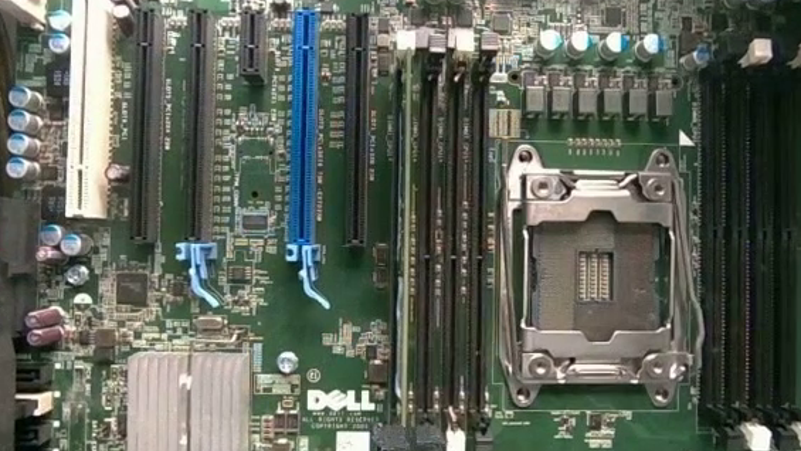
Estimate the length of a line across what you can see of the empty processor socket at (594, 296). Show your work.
Physical size ≈ 8.4 cm
Endpoints: (594, 172), (594, 383)
Size in pixels = 383 - 172 = 211 px
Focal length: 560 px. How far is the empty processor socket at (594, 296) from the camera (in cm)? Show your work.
Distance from the camera = focal length * physical size / size in pixels = 560 * 8.4 / 211 = 22.3 cm
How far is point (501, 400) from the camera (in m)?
0.223
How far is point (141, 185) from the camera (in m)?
0.213
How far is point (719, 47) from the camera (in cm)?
22.1
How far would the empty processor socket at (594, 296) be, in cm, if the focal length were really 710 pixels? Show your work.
Distance from the camera = focal length * physical size / size in pixels = 710 * 8.4 / 211 = 28.3 cm
